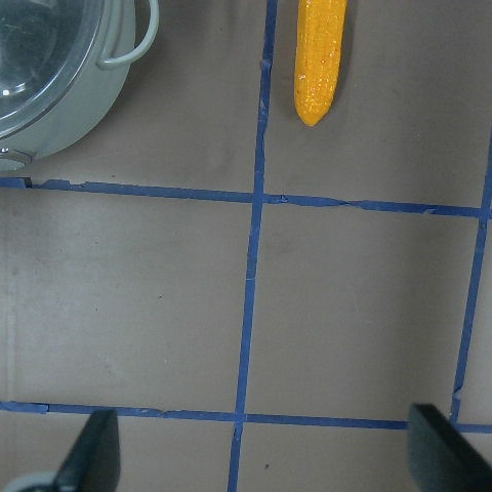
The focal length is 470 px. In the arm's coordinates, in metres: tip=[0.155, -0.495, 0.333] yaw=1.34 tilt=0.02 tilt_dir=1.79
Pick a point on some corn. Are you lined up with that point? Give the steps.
Corn: at (321, 17)
Spot straight below the gripper: (231, 275)
Offset right in the image ≈ 0.081 m
Offset up in the image ≈ 0.239 m
Image right, in the arm's axes = (cos(yaw), sin(yaw)) = (cos(1.34), sin(1.34)) = (0.229, 0.973)
Image up, in the arm's axes = (-sin(yaw), cos(yaw)) = (-0.973, 0.229)
Move = offset right * image right + offset up * image up = 0.081 * (0.229, 0.973) + 0.239 * (-0.973, 0.229) = (-0.214, 0.134) m
Goal = tip + move = (0.155, -0.495) + (-0.214, 0.134) = (-0.059, -0.361) m
Distance to move = sqrt((-0.214)^2 + 0.134^2) = 0.252 m
Lined up (within 0.02 m)? 0.252 >= 0.02, so no
